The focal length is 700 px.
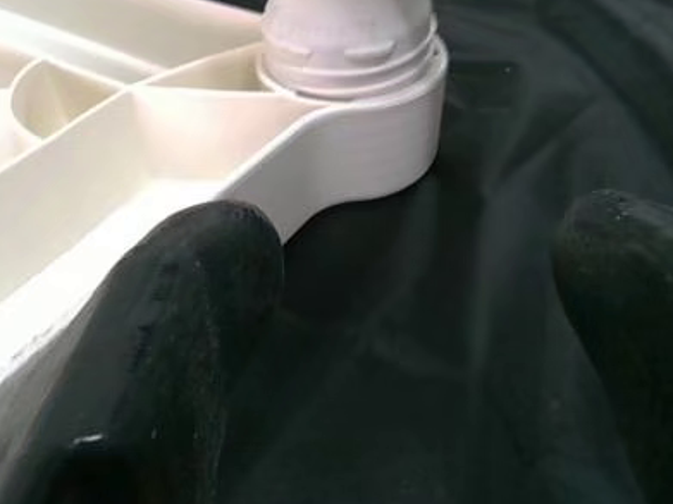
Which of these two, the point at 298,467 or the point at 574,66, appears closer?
the point at 298,467

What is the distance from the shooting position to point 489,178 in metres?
0.207

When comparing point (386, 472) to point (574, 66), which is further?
point (574, 66)

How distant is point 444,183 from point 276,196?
0.054 meters

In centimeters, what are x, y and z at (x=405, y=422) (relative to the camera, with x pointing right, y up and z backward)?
(1.5, -3.6, -15.1)

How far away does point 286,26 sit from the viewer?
185 millimetres

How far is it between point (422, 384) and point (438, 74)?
0.292ft

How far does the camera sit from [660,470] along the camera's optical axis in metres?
0.075

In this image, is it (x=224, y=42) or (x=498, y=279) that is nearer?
(x=498, y=279)

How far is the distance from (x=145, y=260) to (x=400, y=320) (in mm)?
103

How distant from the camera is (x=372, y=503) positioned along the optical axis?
5.48 inches

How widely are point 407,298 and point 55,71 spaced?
130 millimetres

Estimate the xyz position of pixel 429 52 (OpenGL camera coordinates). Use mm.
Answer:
(26, 57, -194)

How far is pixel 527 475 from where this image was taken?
0.143 m

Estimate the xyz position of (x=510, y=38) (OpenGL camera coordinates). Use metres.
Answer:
(0.066, 0.080, -0.256)

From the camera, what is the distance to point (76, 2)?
246 millimetres

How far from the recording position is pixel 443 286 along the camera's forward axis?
17.9cm

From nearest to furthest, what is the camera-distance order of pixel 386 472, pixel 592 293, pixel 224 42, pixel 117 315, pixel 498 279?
pixel 117 315
pixel 592 293
pixel 386 472
pixel 498 279
pixel 224 42

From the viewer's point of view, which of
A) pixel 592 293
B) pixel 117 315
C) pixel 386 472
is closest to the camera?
pixel 117 315

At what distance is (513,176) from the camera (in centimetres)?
20.6

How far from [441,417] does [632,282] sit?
81mm

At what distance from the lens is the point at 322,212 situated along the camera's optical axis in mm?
202
